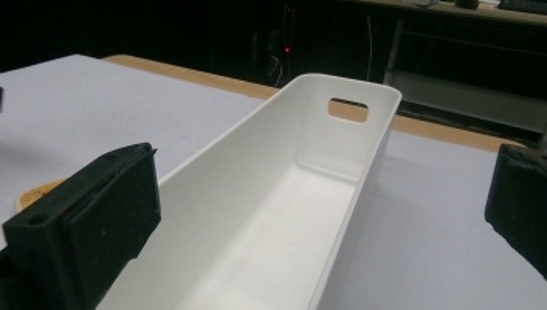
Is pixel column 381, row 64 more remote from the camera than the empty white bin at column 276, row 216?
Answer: Yes.
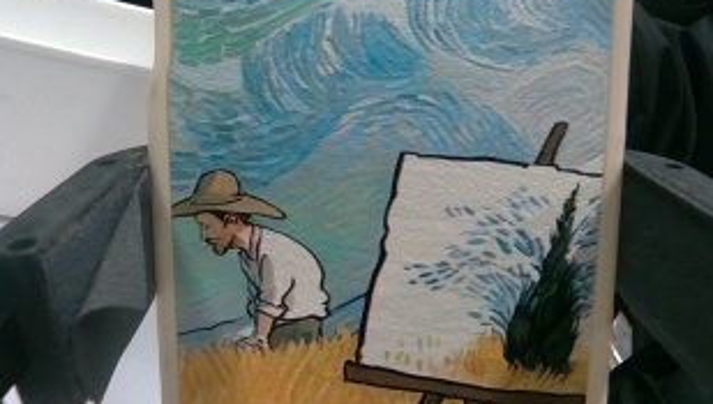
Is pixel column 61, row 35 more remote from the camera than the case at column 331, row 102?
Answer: Yes.
